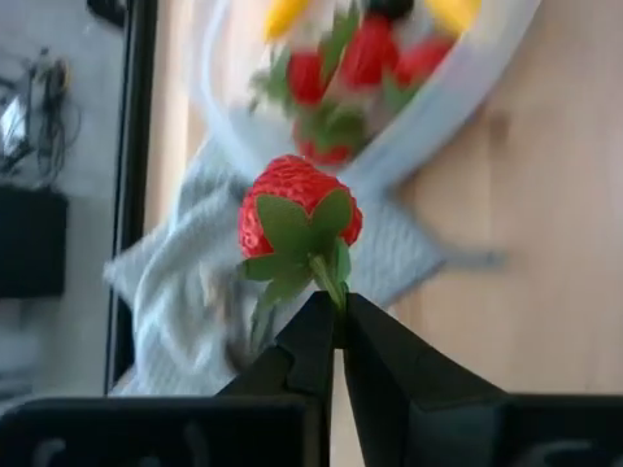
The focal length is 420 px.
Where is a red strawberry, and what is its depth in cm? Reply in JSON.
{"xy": [297, 217], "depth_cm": 10.6}
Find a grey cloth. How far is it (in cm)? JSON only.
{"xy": [178, 292], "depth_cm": 23.9}
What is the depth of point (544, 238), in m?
0.17
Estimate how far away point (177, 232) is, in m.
0.25
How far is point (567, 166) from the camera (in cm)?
17.2
